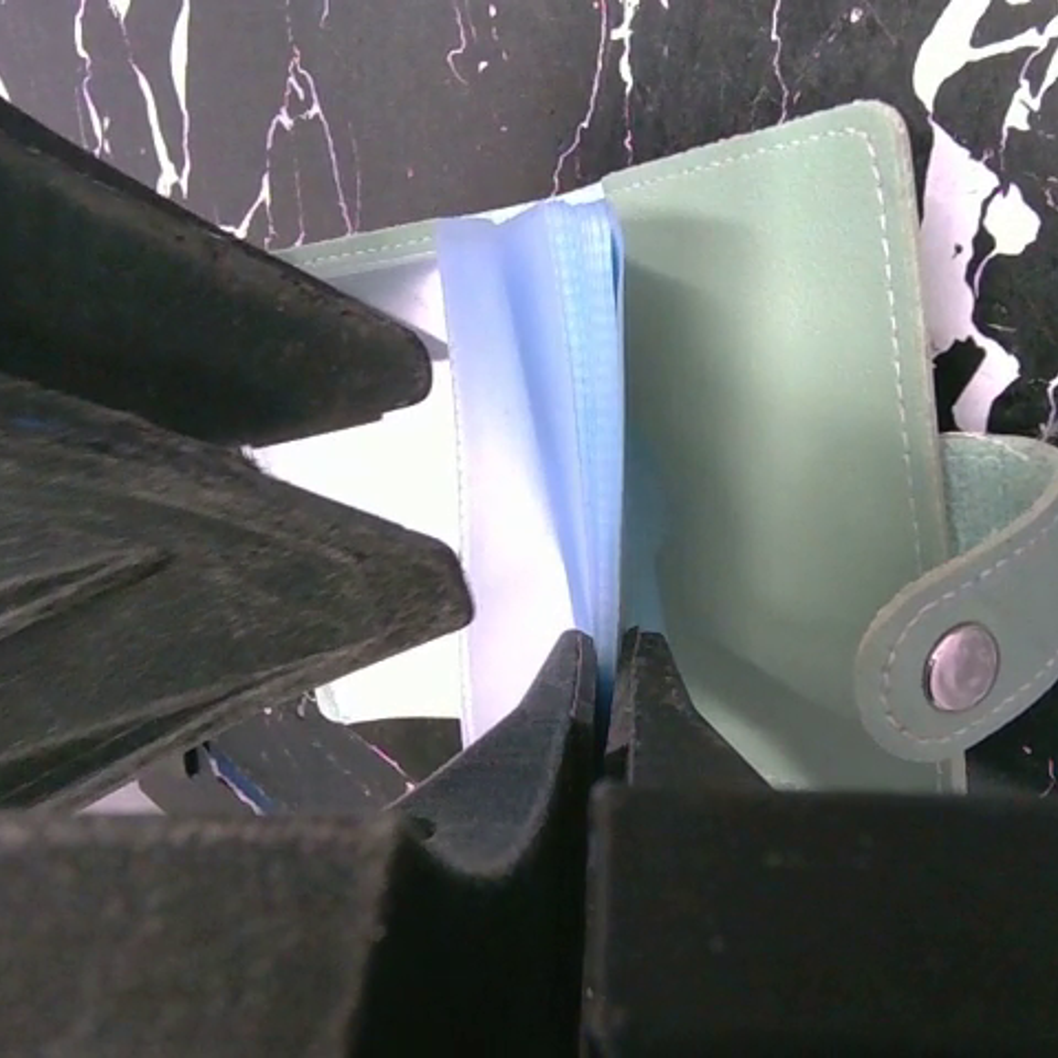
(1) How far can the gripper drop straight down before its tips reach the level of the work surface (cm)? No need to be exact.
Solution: The tips are 4 centimetres up.
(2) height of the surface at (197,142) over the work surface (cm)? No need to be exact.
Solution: Its height is 0 centimetres.
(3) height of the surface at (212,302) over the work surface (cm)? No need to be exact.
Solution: Its height is 6 centimetres.
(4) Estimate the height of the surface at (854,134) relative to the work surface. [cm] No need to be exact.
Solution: It's 2 centimetres up.
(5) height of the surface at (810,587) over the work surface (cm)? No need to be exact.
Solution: It's 3 centimetres up.
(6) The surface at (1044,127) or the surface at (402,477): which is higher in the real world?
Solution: It's the surface at (402,477).
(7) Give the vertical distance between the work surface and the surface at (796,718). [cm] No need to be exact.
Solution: It's 3 centimetres up.
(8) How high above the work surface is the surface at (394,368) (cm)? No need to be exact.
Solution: Its height is 4 centimetres.
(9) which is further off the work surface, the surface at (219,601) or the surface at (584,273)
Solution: It's the surface at (219,601).
